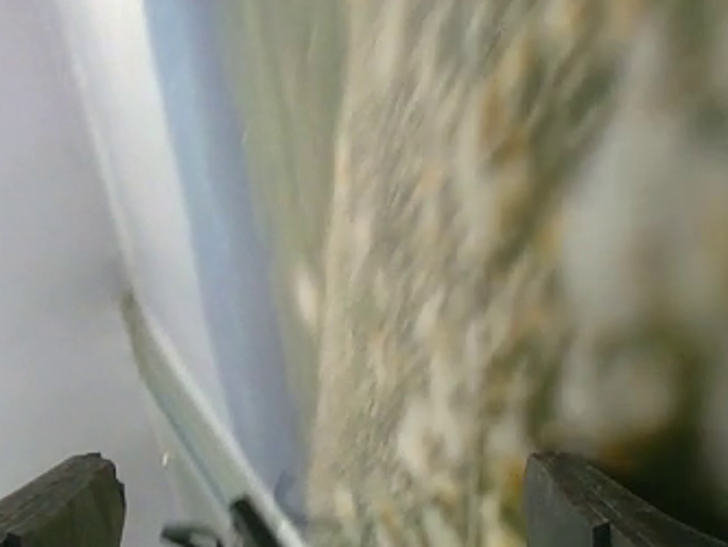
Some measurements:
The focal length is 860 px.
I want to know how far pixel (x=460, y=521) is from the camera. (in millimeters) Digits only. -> 193
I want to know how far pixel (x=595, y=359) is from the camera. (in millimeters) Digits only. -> 128
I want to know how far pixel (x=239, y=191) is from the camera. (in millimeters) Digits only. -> 261
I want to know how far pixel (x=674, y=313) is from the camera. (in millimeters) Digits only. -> 111
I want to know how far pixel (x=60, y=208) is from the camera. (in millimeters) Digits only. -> 523
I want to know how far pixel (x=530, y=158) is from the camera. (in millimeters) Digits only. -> 128
